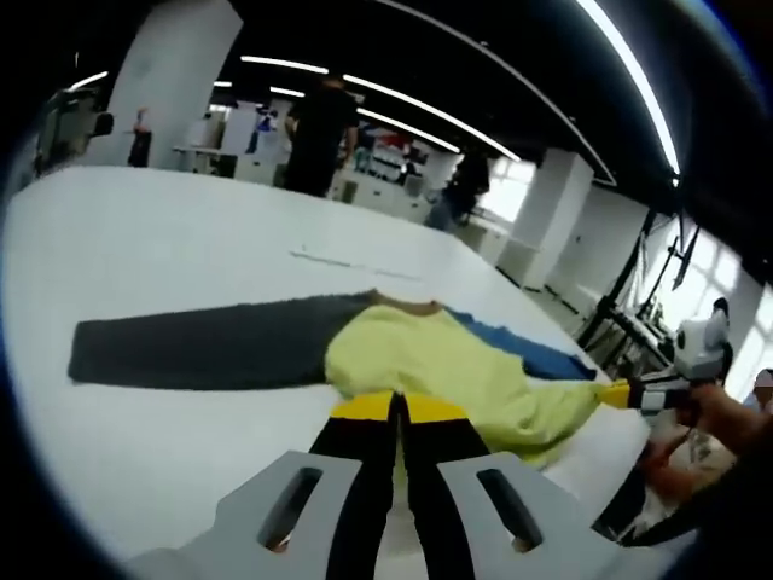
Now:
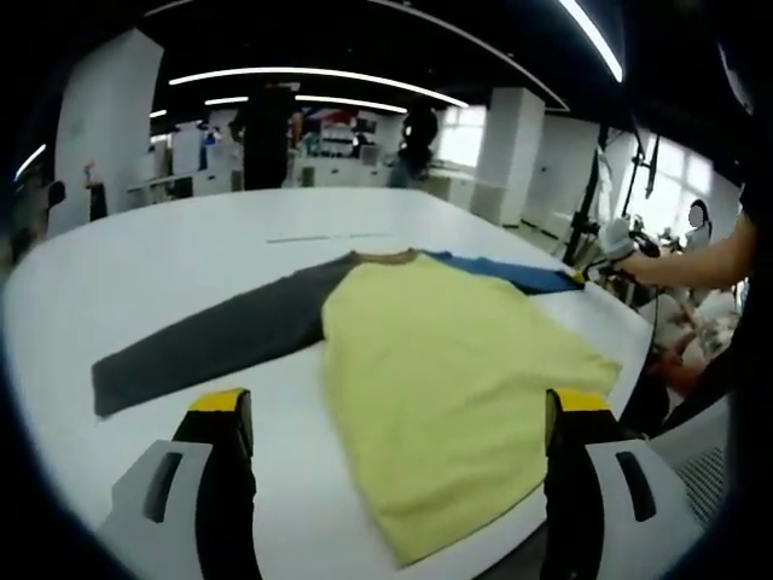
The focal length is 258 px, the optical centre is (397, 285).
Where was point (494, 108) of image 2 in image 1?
[544, 167]
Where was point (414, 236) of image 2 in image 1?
[439, 286]
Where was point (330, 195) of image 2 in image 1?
[367, 218]
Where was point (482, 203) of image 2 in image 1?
[510, 260]
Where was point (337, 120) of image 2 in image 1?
[391, 142]
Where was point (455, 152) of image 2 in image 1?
[497, 203]
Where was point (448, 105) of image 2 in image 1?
[501, 155]
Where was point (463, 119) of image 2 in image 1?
[512, 171]
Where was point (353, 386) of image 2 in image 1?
hidden
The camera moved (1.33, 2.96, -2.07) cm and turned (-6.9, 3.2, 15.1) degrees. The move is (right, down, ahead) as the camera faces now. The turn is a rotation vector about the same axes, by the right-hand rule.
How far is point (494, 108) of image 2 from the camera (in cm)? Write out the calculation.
Match in image 1: (544, 167)
Lens distortion: too large to triangulate
Depth ≈ 384.1 cm
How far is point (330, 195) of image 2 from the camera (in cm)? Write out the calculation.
Match in image 1: (367, 218)
Lens distortion: small
Corrected for the turn = (367, 218) rotated by (6.9, -3.2, -15.1) degrees = (330, 196)
Shift in y = 196 − 195 = 1 px, too small to triangulate
Depth ≈ 90.4 cm
